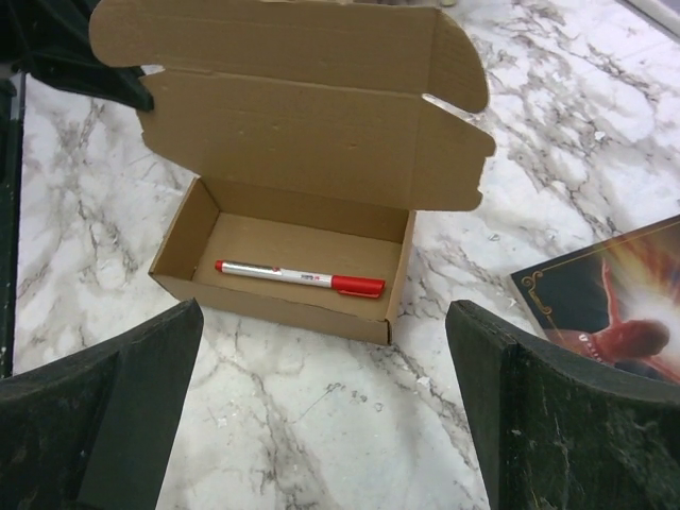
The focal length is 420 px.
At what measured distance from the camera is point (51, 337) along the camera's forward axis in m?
0.359

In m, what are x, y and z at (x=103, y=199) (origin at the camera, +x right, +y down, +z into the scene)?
(-0.249, -0.060, 0.433)

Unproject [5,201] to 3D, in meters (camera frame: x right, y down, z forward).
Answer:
(-0.369, -0.061, 0.453)

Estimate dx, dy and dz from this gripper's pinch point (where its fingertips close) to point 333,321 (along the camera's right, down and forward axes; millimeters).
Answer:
(1, 27, 146)

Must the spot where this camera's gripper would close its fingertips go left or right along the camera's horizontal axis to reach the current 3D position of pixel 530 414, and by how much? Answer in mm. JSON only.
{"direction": "right", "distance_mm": 47}

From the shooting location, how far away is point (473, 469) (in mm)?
266

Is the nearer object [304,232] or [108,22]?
[108,22]

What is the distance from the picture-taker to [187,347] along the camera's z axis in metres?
0.134

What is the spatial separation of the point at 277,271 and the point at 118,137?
0.288m

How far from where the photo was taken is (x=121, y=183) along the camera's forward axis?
44.1 centimetres

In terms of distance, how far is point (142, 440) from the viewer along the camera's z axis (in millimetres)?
104

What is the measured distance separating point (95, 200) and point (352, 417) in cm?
34.6

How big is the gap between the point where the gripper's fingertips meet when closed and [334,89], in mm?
153

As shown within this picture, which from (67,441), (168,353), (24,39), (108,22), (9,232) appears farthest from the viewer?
(9,232)

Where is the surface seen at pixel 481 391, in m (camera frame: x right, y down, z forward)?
(0.039, 0.038, 0.117)

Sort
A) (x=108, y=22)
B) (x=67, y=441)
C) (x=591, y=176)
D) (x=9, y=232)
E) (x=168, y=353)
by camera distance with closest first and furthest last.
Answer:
1. (x=67, y=441)
2. (x=168, y=353)
3. (x=108, y=22)
4. (x=591, y=176)
5. (x=9, y=232)

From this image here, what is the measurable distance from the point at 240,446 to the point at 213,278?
136mm

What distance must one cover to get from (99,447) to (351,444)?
8.82 inches

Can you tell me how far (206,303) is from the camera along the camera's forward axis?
0.337 meters

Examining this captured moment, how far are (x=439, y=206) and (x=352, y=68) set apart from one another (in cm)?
10.9

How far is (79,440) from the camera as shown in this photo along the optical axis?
0.079 metres

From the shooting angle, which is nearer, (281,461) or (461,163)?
(461,163)

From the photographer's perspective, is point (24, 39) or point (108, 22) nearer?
point (108, 22)

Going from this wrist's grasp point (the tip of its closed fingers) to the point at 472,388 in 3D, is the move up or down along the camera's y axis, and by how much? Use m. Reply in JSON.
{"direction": "down", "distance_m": 0.021}

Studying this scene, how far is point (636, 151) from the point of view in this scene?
368 millimetres

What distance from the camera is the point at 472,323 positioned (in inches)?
4.91

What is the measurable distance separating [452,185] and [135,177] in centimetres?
33.7
